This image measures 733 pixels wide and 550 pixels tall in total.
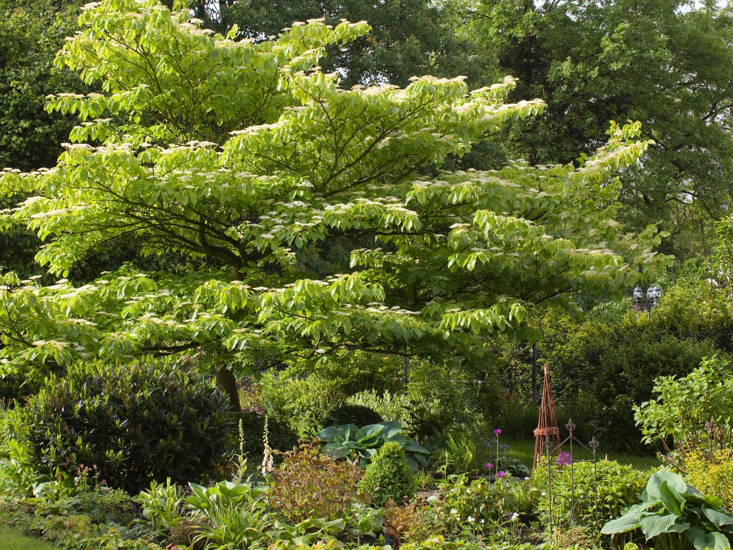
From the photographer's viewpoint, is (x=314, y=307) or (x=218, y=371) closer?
(x=314, y=307)

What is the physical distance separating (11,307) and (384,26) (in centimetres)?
1497

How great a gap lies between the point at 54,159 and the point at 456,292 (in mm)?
10841

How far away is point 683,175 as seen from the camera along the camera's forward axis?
73.4ft

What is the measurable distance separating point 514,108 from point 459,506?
370 cm

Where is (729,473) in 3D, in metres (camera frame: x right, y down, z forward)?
(2.75, 1.51, 5.40)

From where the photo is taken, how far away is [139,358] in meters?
7.02

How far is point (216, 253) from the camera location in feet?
28.0

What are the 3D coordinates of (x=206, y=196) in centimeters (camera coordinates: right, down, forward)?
(-145, -71, 644)

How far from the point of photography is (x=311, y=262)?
16527 millimetres

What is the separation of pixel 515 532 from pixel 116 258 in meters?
11.5

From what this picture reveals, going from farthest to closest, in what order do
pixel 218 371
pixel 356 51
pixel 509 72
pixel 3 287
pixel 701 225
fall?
pixel 701 225 > pixel 509 72 > pixel 356 51 > pixel 218 371 > pixel 3 287

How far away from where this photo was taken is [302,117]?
6416mm

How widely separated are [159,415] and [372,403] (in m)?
4.60

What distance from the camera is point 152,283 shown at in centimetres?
725

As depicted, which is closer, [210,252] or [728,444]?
[728,444]

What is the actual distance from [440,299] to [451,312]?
3.25 ft

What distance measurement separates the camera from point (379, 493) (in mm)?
5848

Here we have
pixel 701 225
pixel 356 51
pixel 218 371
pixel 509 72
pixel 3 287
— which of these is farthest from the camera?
pixel 701 225

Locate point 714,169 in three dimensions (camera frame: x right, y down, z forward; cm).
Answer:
(1076, -325, 2199)

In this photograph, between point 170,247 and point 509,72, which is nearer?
point 170,247

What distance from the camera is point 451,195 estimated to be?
252 inches

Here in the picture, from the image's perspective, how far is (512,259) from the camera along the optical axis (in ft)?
21.1
